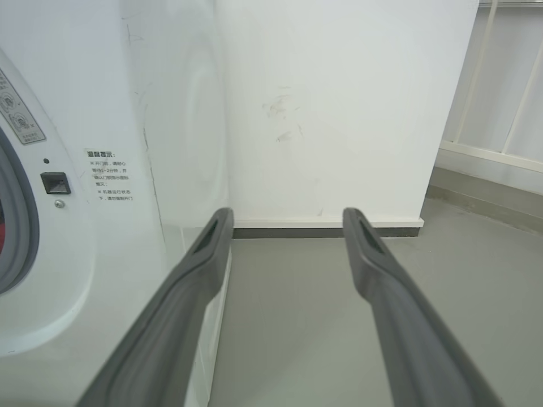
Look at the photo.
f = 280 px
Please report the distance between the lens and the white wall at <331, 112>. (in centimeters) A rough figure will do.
83
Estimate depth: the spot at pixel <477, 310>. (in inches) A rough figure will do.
29
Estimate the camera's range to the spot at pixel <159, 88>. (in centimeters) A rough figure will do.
27
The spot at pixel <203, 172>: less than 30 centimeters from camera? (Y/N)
N.
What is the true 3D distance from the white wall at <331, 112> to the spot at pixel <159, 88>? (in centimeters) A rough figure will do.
66
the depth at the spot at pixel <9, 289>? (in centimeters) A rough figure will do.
34
